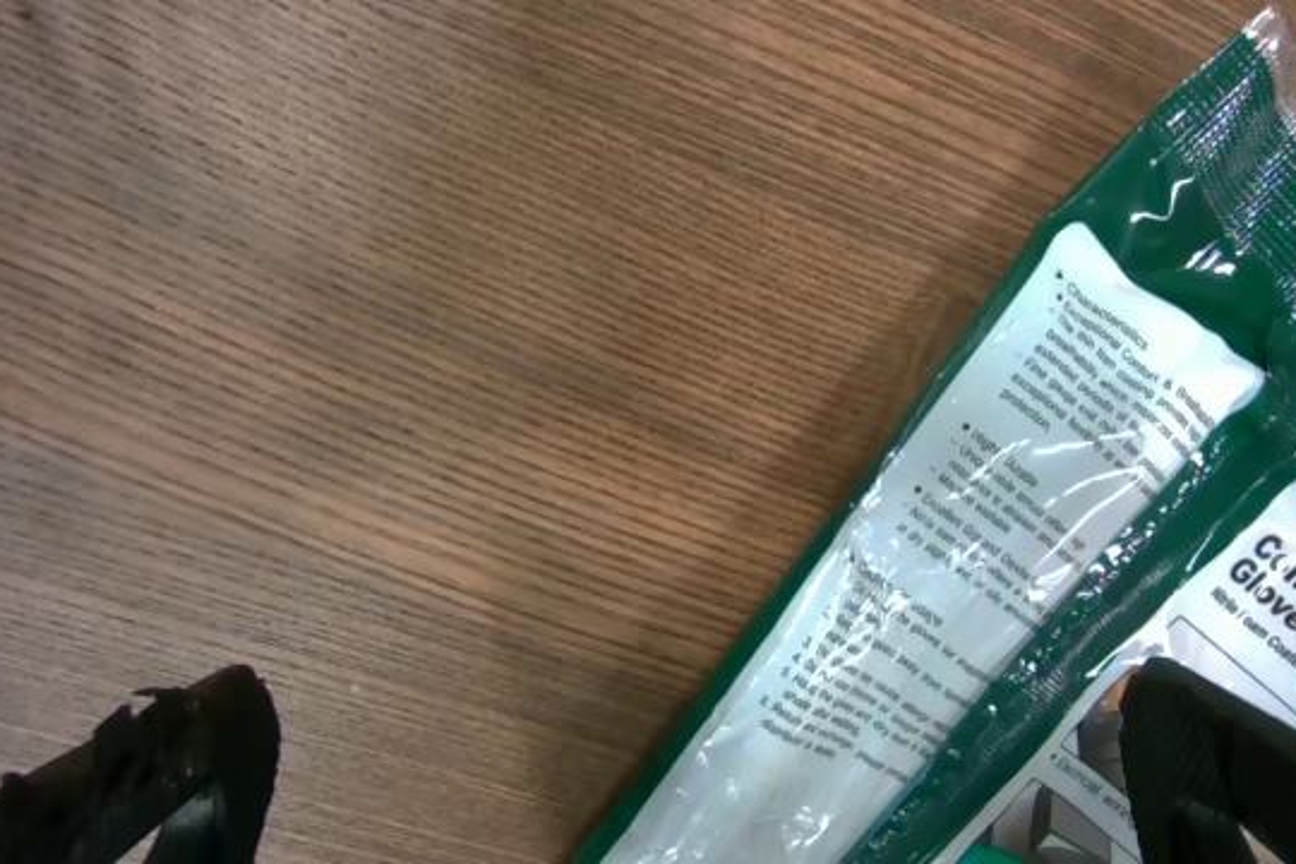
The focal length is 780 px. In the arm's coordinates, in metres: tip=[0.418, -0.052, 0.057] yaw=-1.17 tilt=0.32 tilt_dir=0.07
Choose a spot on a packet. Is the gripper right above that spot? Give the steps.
Packet: at (1076, 553)
Going straight down, the gripper lands at: (677, 546)
Error right in the image: about 0.079 m
Error up in the image: about 0.001 m
Image right, in the arm's axes = (cos(yaw), sin(yaw)) = (cos(-1.17), sin(-1.17)) = (0.390, -0.921)
Image up, in the arm's axes = (-sin(yaw), cos(yaw)) = (0.921, 0.390)
Move = error right * image right + error up * image up = 0.079 * (0.390, -0.921) + 0.001 * (0.921, 0.390) = (0.032, -0.072) m
Target = tip + move = (0.418, -0.052) + (0.032, -0.072) = (0.450, -0.124) m
Distance to move = sqrt(0.032^2 + (-0.072)^2) = 0.079 m
Lined up (within 0.02 m)? 0.079 >= 0.02, so no
